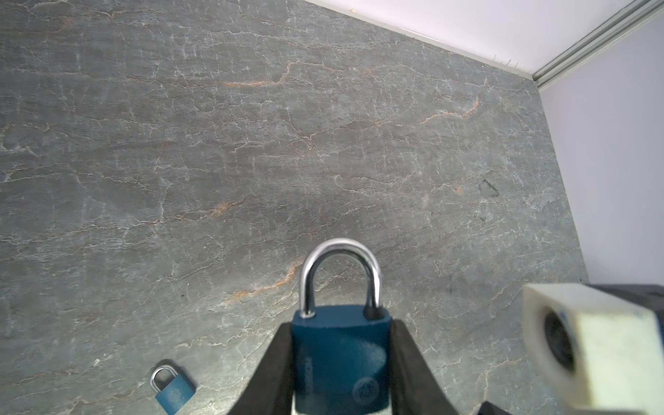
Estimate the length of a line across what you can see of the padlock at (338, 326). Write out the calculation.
True size ≈ 3.6 cm
Edges: (292, 326), (389, 326)
Apparent size = 389 - 292 = 97 px
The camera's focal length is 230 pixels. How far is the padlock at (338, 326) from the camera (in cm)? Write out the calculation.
Depth = focal length · true size / apparent size = 230 · 3.6 / 97 = 8.5 cm
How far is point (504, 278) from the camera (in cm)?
40.0
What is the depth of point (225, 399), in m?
0.244
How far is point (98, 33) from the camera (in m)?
0.293
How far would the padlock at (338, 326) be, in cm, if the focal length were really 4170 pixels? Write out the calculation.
Depth = focal length · true size / apparent size = 4170 · 3.6 / 97 = 154.8 cm
